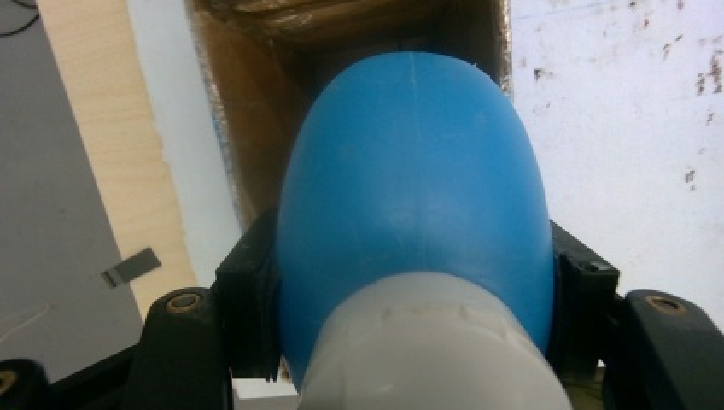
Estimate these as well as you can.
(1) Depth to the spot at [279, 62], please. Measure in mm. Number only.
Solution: 199
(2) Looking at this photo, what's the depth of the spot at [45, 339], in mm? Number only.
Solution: 1179
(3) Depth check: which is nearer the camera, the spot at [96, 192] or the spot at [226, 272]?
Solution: spot at [226, 272]
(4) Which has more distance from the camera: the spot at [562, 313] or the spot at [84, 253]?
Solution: spot at [84, 253]
